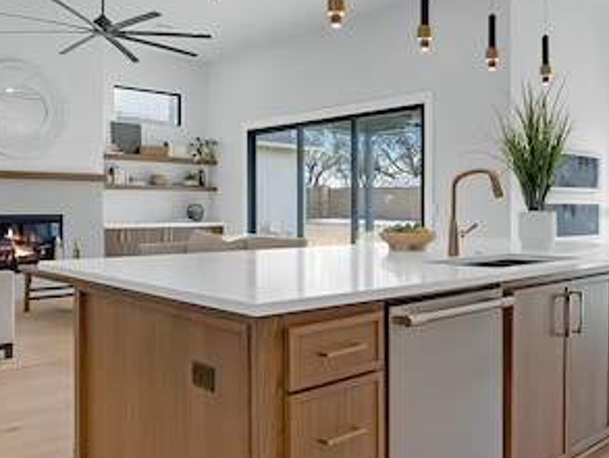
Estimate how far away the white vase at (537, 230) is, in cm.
318.0
